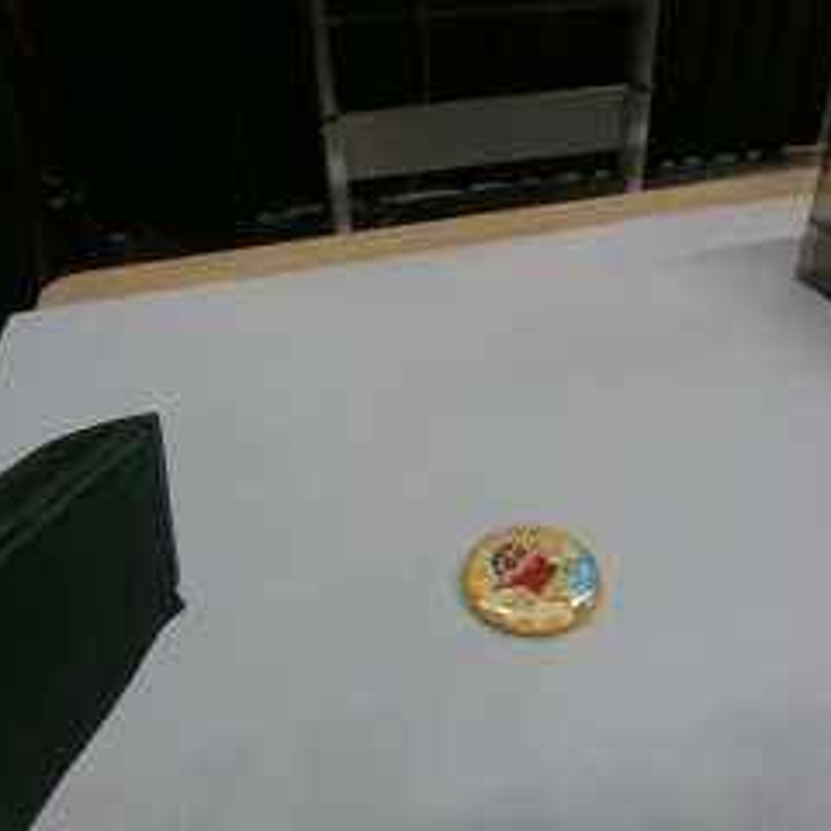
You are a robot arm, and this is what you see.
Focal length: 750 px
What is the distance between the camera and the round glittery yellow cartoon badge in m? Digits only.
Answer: 0.24
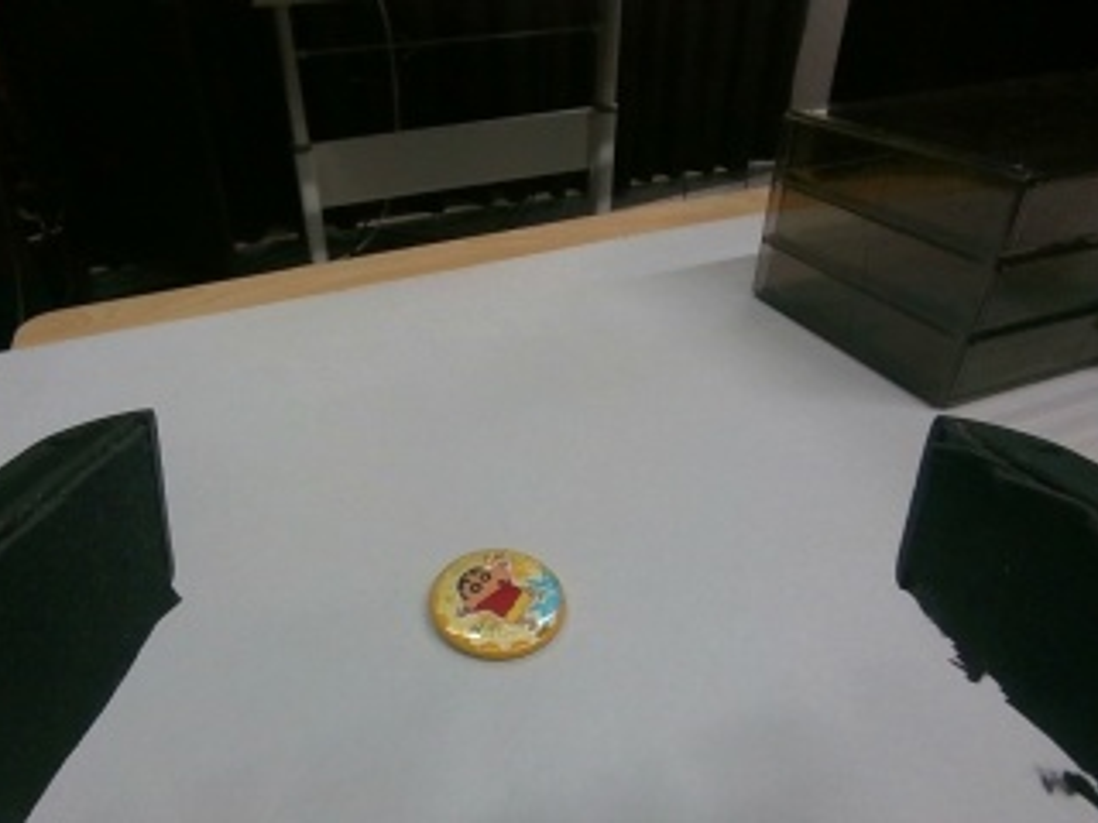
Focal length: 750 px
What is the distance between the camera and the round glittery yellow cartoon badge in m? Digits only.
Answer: 0.25
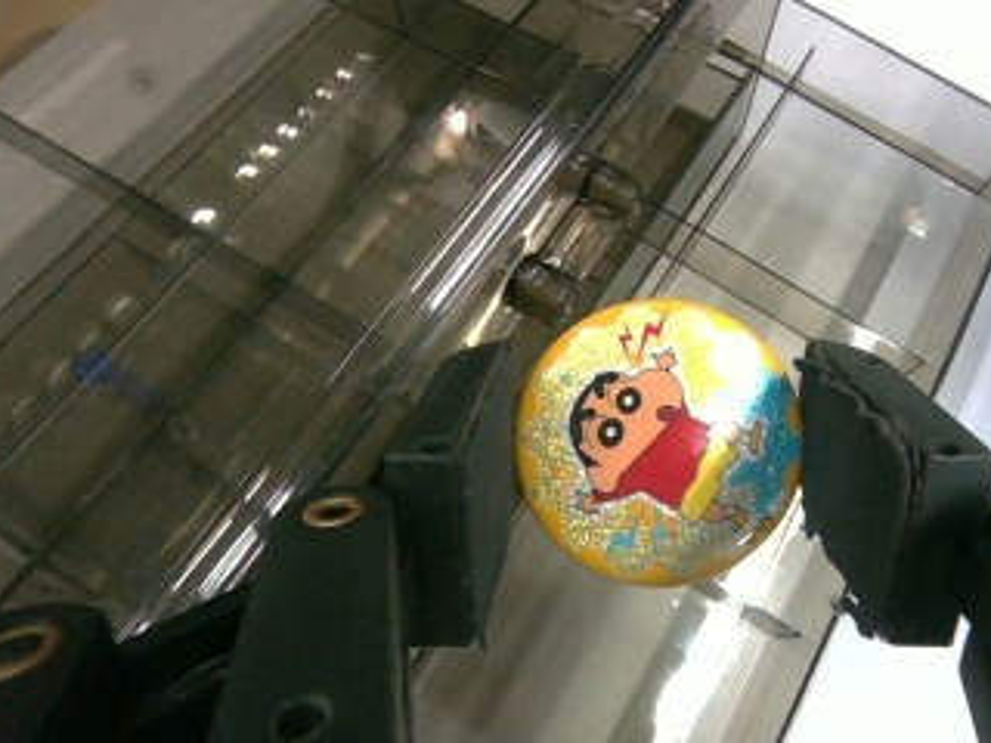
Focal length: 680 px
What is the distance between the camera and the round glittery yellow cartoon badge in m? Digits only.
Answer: 0.09
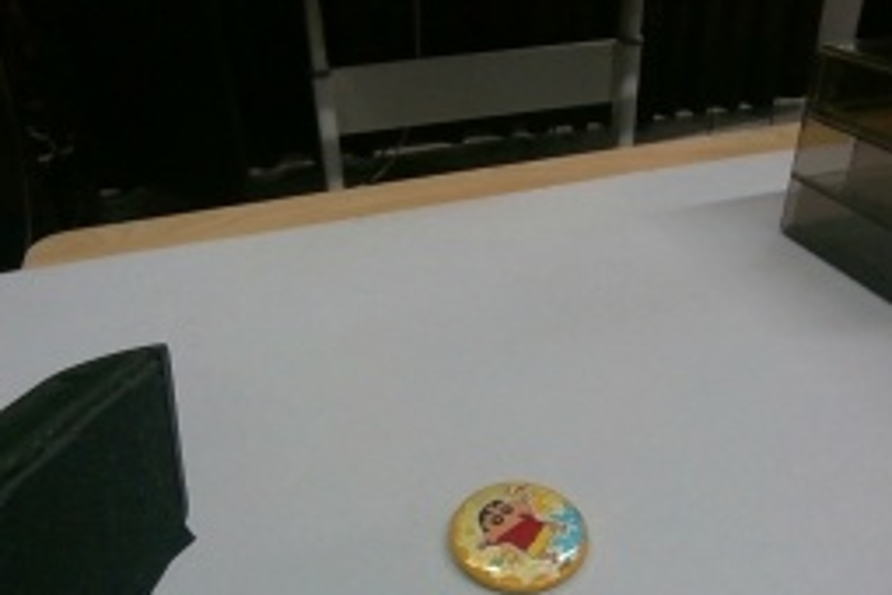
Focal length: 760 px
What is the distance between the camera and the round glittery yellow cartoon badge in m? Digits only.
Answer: 0.25
